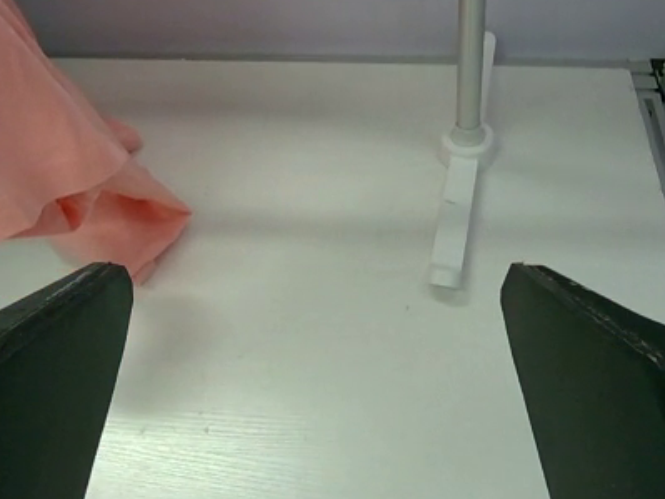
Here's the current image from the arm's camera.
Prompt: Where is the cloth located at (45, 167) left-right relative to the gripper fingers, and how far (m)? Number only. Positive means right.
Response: -0.190

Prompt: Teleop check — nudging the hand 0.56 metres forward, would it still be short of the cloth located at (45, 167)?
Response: no

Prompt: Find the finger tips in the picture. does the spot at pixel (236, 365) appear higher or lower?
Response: lower

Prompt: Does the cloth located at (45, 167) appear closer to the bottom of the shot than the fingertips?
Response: no

